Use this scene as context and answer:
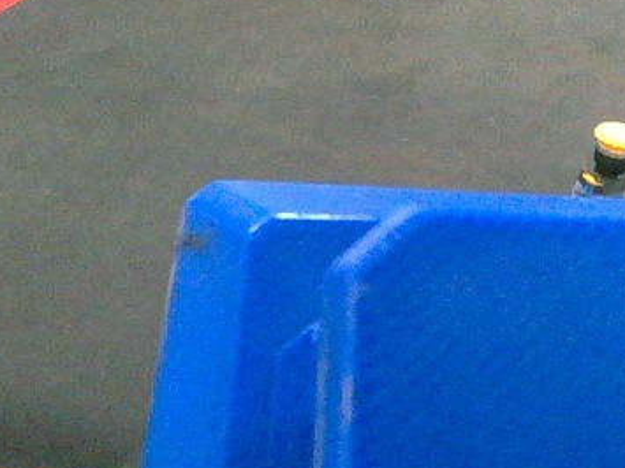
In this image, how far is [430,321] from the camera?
0.206 ft

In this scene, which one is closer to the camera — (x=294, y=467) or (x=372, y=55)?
(x=294, y=467)

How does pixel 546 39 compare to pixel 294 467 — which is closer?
pixel 294 467

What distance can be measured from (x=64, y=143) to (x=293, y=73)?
29.6cm

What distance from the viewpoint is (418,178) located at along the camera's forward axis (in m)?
0.671

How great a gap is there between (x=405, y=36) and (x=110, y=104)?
0.444m

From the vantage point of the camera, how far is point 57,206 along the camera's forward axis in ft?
1.966

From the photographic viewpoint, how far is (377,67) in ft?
2.947

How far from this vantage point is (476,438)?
2.43 inches

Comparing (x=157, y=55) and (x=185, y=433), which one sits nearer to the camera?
(x=185, y=433)

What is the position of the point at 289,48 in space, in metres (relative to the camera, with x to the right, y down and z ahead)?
(-0.029, -0.243, 0.932)

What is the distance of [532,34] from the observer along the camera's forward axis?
3.450ft

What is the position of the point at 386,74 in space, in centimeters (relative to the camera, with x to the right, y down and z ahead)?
(9.2, -19.9, 88.3)

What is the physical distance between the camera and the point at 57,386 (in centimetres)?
44.5

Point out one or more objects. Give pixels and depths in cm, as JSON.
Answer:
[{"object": "blue bin", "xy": [500, 424], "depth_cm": 6.3}]

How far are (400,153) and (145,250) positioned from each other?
0.919 feet

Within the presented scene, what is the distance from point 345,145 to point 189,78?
0.755ft

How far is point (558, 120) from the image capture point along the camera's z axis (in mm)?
804
